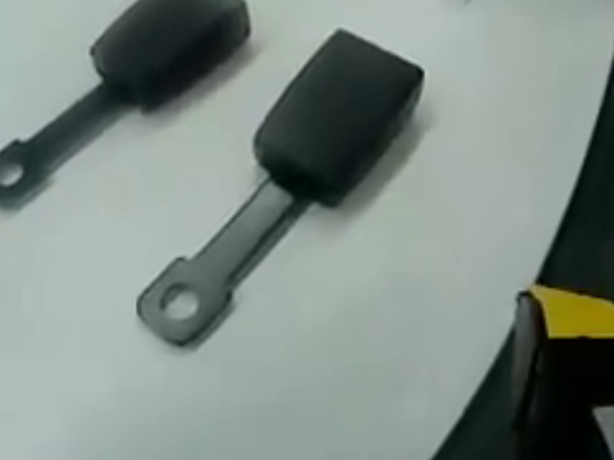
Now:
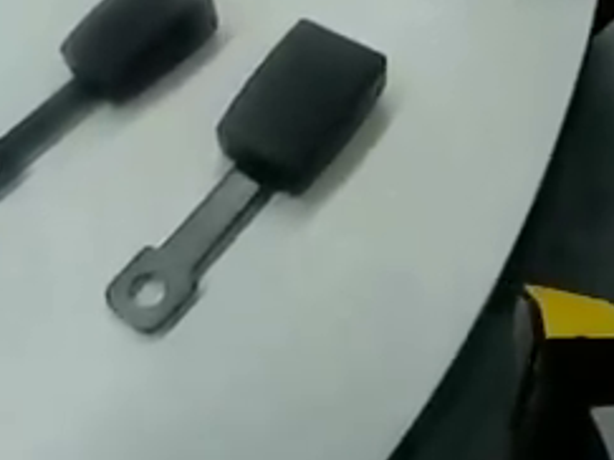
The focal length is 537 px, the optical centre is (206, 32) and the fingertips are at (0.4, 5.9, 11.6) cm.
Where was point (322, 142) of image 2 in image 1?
[358, 154]
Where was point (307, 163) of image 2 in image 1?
[343, 174]
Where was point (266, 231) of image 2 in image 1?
[301, 243]
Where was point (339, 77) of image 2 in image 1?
[377, 88]
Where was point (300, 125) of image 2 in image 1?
[338, 136]
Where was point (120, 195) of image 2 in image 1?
[150, 204]
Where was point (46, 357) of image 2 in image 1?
[71, 368]
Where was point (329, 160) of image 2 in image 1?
[365, 172]
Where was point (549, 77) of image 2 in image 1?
[576, 92]
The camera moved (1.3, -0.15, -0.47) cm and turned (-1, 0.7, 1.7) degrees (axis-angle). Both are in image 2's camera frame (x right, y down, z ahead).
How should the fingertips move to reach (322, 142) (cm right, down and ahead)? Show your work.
Match in image 1: (358, 154)
Lens distortion: too large to triangulate
Depth by eye ≈ 21.2 cm
Right of the camera ≈ 4.7 cm
Down from the camera ≈ 4.5 cm
From the fingertips = (right, down, depth) − fingertips = (4.7, 4.5, 21.2) − (0.4, 5.9, 11.6) = (4.3, -1.4, 9.6) cm
Is that point where the fingertips would close? no
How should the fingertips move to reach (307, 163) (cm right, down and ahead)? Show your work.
Match in image 1: (343, 174)
Lens distortion: too large to triangulate
Depth by eye ≈ 20.9 cm
Right of the camera ≈ 4.1 cm
Down from the camera ≈ 5.2 cm
From the fingertips = (right, down, depth) − fingertips = (4.1, 5.2, 20.9) − (0.4, 5.9, 11.6) = (3.7, -0.7, 9.3) cm
Is that point where the fingertips would close? no
